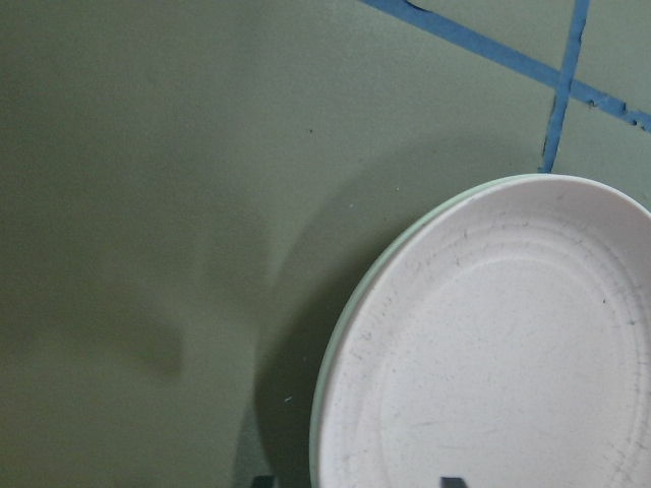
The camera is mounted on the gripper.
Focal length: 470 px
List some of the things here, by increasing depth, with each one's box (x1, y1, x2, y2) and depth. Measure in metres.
- blue tape: [361, 0, 558, 88], 0.233 m
- white plate: [310, 175, 651, 488], 0.243 m
- blue tape: [541, 0, 590, 173], 0.261 m
- blue tape: [571, 80, 651, 132], 0.264 m

